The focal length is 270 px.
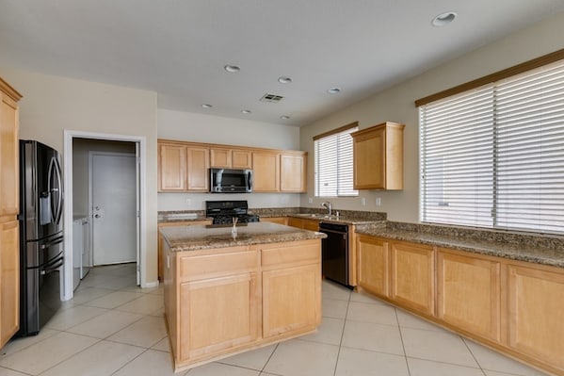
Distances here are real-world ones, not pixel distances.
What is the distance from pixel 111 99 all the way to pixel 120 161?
72.2 inches

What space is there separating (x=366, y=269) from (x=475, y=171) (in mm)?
1667

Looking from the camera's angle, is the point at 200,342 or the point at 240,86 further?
the point at 240,86

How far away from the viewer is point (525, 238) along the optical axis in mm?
2395

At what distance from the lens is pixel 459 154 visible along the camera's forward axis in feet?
9.96

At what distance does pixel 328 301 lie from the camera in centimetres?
338

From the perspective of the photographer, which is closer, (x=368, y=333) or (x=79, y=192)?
(x=368, y=333)

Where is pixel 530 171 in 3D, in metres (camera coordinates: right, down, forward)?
(2.24, -0.15, 2.45)

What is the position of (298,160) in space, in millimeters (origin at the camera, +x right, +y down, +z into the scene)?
(341, -576, 5823)

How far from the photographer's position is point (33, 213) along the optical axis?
2554mm

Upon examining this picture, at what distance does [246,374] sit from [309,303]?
2.58 feet

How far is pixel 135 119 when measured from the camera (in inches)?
153

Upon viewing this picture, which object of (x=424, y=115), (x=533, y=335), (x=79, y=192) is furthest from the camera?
(x=79, y=192)

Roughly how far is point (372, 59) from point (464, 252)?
85.5 inches

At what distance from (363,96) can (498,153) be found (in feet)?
6.73

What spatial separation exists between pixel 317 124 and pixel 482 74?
122 inches

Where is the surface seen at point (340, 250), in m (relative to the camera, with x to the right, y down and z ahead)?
(0.83, 0.88, 3.86)

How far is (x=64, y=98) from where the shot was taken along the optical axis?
354 cm

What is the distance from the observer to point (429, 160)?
3370 millimetres

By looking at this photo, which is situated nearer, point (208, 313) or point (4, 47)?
point (208, 313)

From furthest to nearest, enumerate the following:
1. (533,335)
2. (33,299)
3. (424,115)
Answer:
(424,115) → (33,299) → (533,335)

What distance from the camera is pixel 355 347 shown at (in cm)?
232

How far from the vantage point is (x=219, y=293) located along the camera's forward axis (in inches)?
82.8
